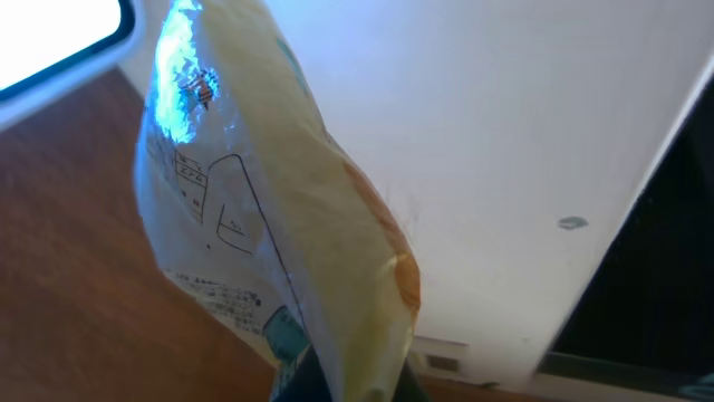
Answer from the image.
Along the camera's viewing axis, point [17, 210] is 22 cm out.
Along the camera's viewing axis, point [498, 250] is 34 cm out.
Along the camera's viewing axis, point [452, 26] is 19 cm out.
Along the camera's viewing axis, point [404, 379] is 6 cm out.
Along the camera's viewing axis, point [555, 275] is 35 cm out.
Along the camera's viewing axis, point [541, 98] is 21 cm out.
